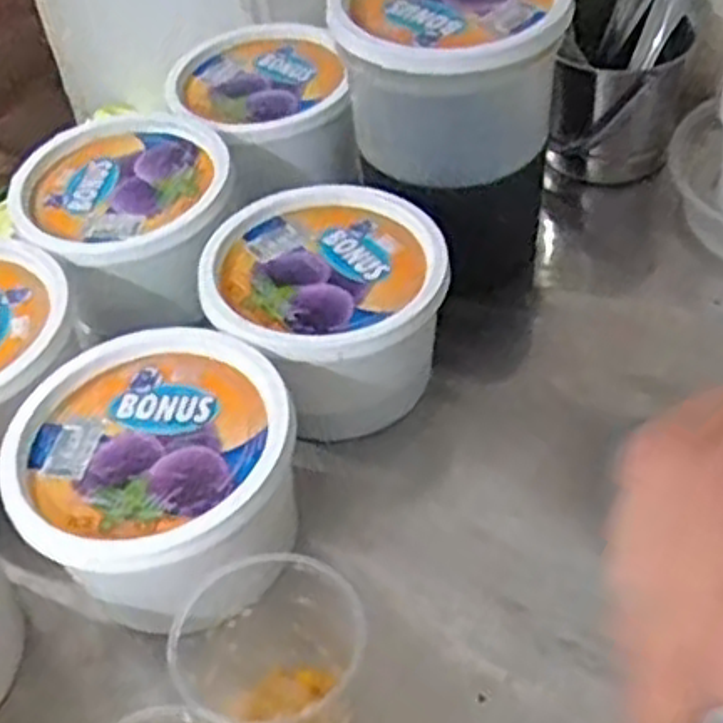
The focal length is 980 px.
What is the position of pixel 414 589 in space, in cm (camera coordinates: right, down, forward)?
(3.5, 14.9, 64.2)

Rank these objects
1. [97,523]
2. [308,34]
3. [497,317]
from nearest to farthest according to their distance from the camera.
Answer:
1. [97,523]
2. [497,317]
3. [308,34]

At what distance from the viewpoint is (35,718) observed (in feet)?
2.04

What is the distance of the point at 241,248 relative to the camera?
71.7 cm

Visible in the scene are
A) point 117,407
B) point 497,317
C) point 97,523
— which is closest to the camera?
point 97,523

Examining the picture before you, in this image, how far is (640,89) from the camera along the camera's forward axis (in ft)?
2.78

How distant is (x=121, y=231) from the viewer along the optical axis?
760mm

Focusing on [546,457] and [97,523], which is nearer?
[97,523]

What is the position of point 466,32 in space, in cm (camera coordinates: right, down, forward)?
(7.3, -23.1, 67.9)

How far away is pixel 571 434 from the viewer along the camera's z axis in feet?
2.45

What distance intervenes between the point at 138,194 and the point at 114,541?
337 mm

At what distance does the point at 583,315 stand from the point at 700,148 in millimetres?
249

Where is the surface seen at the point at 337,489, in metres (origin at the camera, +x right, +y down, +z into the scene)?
(-0.017, 0.090, 0.695)

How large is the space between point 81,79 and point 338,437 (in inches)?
50.46

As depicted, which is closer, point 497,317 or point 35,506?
point 35,506

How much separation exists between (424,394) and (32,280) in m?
0.30

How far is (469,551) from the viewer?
0.68m

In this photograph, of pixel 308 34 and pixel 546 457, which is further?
pixel 308 34

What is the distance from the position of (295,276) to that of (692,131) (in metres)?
0.45

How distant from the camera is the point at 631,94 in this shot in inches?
33.59

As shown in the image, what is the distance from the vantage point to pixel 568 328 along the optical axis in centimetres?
79.3

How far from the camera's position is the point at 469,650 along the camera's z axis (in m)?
0.61

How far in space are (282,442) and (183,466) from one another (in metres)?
0.06
